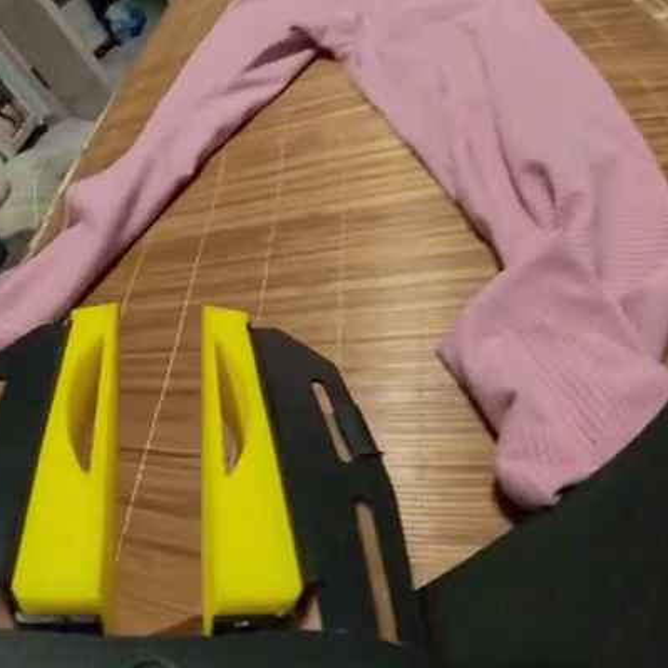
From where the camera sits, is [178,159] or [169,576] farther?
[178,159]

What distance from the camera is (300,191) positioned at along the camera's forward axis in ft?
1.472

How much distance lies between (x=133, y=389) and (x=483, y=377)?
0.903ft

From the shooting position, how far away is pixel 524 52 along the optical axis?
465 millimetres

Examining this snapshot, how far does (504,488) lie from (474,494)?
0.96 inches

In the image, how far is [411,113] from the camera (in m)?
0.456

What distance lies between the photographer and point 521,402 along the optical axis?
280 mm

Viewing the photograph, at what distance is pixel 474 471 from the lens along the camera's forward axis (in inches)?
11.16

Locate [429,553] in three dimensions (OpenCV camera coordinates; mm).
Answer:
(62, 124, 264)

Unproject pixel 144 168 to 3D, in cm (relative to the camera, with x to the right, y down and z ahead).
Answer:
(-22.5, -21.1, 53.1)

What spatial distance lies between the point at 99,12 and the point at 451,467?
3.936 m

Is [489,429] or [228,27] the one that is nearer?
[489,429]

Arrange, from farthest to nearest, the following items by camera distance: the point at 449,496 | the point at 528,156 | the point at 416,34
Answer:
the point at 416,34, the point at 528,156, the point at 449,496

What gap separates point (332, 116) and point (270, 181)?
0.111 meters

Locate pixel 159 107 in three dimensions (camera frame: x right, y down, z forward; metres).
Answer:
(-0.235, -0.337, 0.611)

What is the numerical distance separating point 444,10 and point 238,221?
1.341 feet

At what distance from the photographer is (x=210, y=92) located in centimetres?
58.3

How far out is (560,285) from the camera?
32.3 centimetres

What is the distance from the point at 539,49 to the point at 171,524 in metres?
0.588

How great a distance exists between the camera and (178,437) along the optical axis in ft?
1.116

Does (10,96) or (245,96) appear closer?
(245,96)

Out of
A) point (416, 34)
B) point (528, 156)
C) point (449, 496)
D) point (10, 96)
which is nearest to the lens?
point (449, 496)

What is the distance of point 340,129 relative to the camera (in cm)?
48.3
